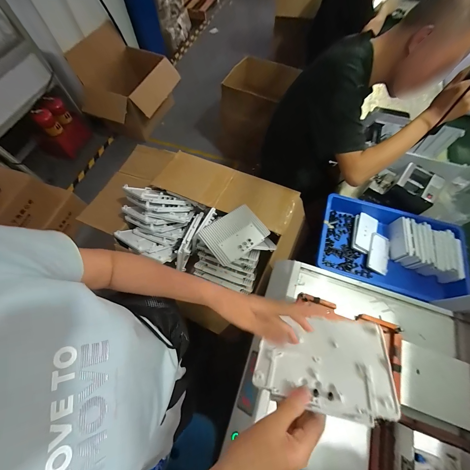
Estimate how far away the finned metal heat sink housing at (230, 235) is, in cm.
66.1
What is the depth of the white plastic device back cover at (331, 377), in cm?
33.7
